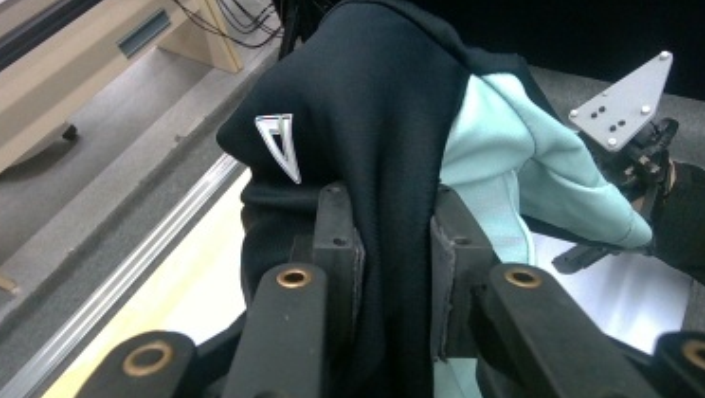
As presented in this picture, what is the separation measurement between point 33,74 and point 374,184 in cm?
146.6

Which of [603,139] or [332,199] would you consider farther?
[603,139]

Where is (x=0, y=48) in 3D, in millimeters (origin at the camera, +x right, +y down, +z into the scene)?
(-890, -381, 1003)

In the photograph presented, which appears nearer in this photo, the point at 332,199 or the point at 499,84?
the point at 332,199

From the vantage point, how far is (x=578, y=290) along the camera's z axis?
47.0 centimetres

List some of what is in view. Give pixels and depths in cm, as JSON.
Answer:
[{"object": "garment", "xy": [368, 133], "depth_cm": 9.5}, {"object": "small silver triangle logo", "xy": [279, 143], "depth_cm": 12.3}]

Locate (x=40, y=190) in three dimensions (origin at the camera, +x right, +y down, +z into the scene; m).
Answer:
(-1.208, -0.033, 1.552)

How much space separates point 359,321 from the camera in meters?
0.088

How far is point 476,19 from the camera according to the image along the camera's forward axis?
1.360 m

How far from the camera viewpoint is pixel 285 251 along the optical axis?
0.130 metres

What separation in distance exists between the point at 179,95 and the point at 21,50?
2.322 feet

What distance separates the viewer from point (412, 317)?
92mm

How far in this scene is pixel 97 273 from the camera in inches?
51.39

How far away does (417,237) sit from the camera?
3.67 inches

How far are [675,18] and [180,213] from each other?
4.984 ft

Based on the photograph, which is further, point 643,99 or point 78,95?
point 78,95

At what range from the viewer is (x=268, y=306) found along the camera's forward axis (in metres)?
0.065

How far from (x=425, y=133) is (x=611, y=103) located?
0.299m
